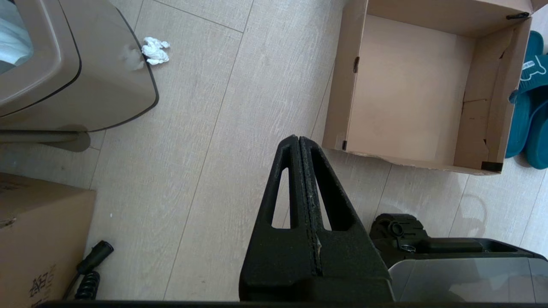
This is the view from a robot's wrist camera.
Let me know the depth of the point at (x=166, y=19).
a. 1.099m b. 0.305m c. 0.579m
c.
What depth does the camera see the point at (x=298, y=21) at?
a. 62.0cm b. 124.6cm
a.
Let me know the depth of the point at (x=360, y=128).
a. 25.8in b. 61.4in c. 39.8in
a.
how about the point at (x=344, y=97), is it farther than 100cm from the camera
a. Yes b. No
b.
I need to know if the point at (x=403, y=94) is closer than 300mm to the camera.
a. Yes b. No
b.
